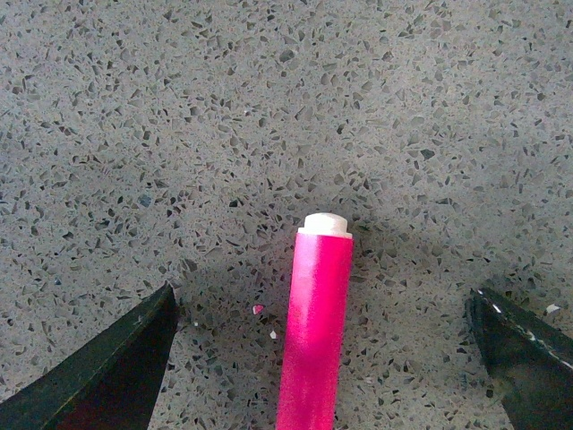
What's the straight-line gap from fingertip to the pink pen? Tell me briefly.
=> Roughly 0.5 in.
